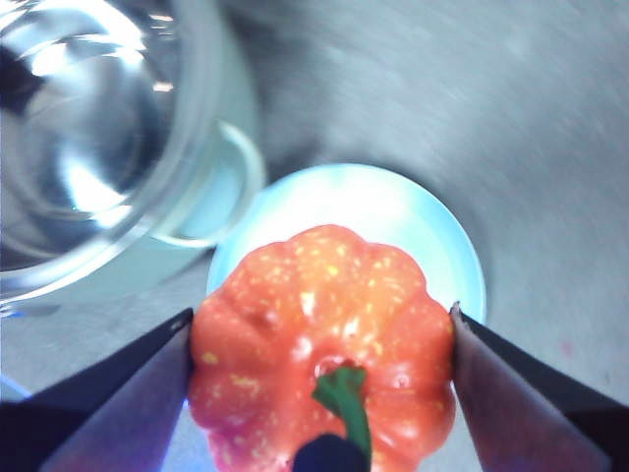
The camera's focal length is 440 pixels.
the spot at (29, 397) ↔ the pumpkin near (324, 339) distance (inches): 2.6
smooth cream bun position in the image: smooth cream bun not found
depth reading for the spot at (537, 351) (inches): 13.3
